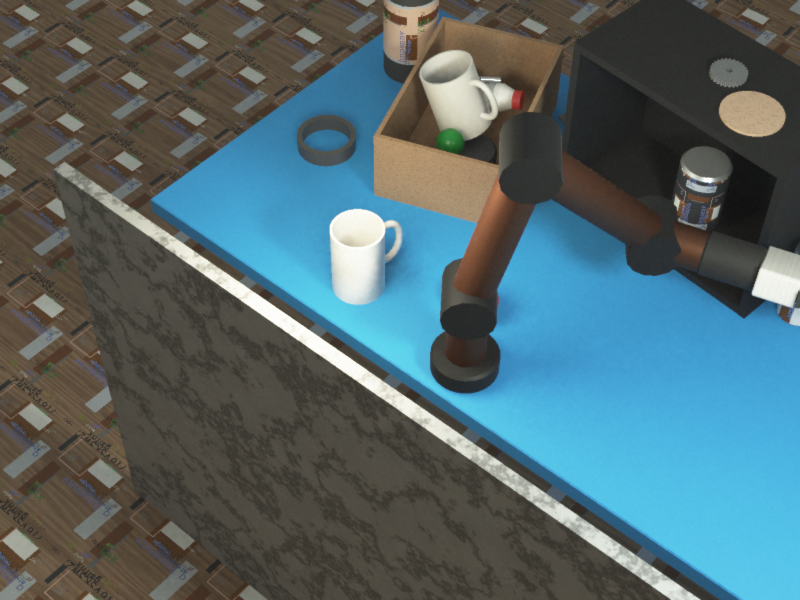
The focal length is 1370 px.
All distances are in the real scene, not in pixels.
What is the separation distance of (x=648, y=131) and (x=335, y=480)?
2.477ft

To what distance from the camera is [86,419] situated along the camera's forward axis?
8.530 feet

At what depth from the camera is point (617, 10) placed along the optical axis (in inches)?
135.25

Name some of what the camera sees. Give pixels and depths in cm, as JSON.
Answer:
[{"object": "gear", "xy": [728, 72], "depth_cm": 183.3}, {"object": "mug", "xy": [361, 264], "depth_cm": 187.5}]

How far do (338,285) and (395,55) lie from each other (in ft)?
1.578

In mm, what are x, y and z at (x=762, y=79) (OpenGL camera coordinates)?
(486, 295, -1838)

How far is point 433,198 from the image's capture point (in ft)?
6.692

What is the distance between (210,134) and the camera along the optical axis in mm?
3125

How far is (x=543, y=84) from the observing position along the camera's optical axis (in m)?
2.069

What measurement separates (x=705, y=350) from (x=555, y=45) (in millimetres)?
554

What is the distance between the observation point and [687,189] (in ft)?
6.435

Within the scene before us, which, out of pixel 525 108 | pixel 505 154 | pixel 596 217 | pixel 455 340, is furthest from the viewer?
pixel 525 108

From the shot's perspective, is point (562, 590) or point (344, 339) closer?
point (562, 590)

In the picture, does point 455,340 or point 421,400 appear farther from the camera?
point 421,400

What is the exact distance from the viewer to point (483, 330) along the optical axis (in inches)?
68.59

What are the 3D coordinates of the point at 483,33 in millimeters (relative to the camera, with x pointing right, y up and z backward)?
(132, 420, -2161)

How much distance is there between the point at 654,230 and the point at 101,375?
1312 millimetres

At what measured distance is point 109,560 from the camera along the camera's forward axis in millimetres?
2401
